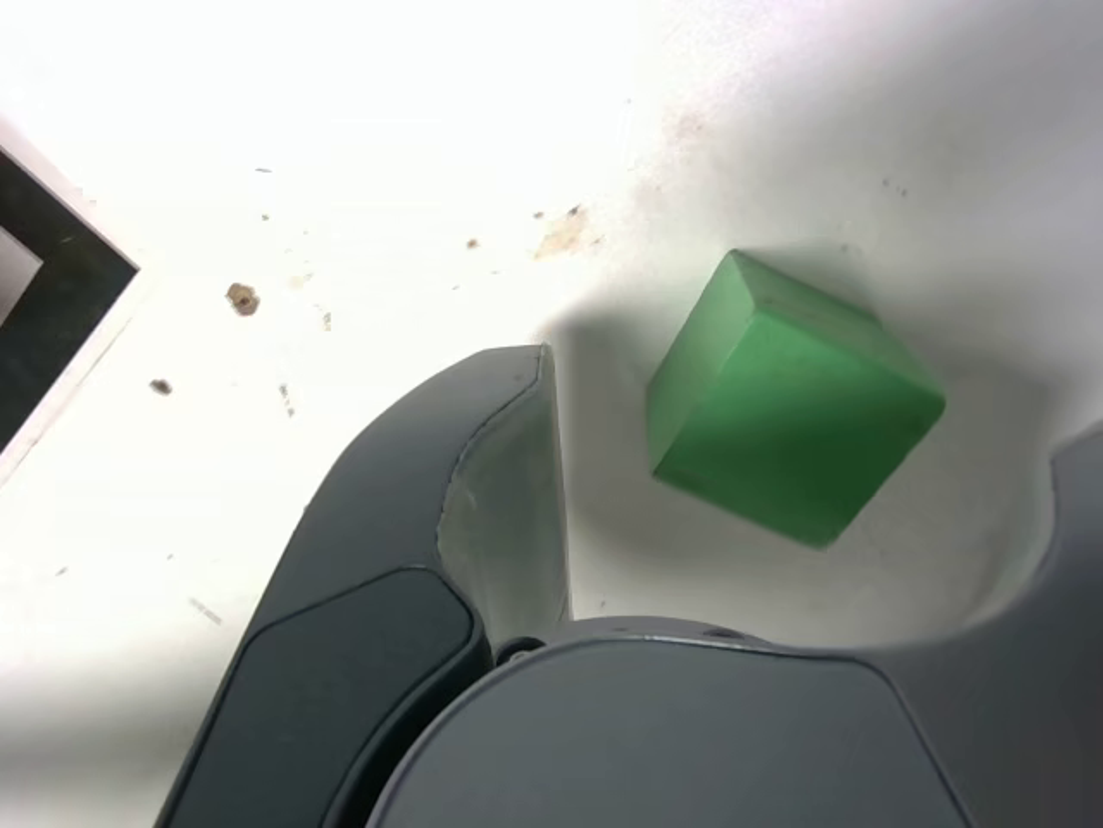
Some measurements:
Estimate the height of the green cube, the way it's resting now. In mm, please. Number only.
41

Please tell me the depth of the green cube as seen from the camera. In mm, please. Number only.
121

